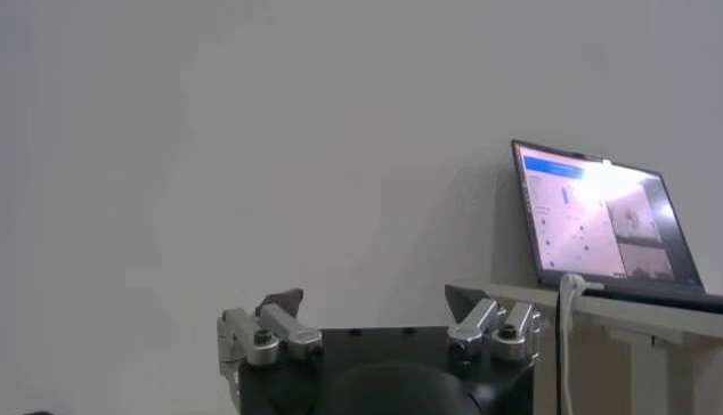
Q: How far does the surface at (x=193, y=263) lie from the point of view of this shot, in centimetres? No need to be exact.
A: 53
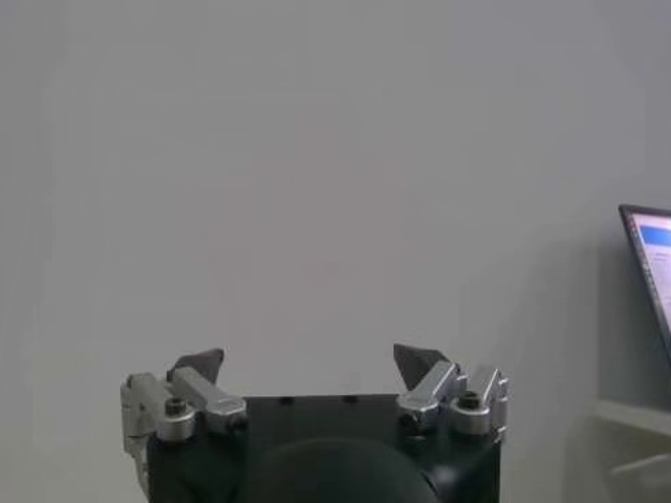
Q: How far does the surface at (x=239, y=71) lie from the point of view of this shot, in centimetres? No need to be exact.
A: 54
